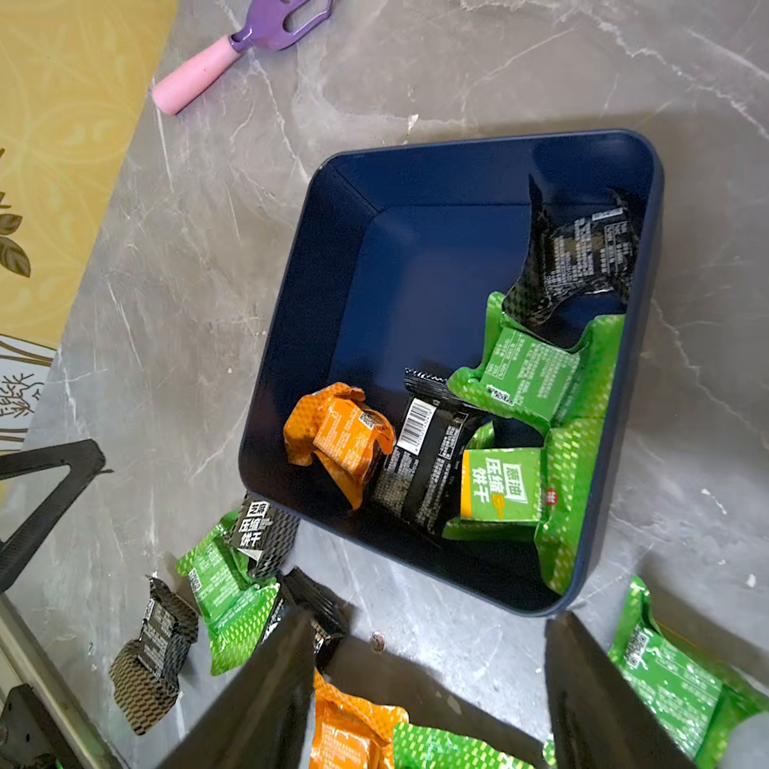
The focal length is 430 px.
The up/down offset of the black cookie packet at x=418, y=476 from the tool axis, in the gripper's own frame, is 0.06 m down.
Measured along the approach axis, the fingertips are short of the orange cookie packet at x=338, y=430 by 0.16 m.
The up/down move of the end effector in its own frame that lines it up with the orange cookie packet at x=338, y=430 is 0.05 m down.
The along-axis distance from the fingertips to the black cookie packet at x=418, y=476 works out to 0.13 m.
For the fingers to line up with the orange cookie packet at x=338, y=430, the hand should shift 0.05 m left.
